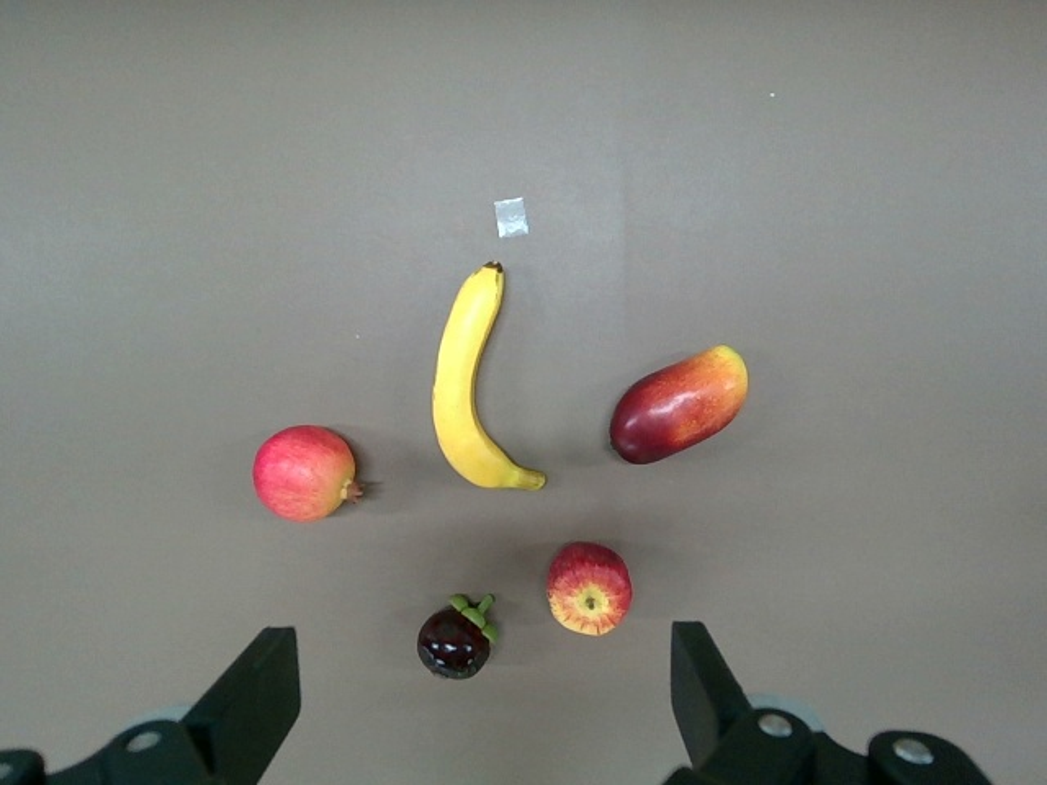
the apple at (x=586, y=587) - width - 2.6 inches
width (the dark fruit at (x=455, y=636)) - 2.6 inches
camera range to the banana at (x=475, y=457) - 20.2 inches
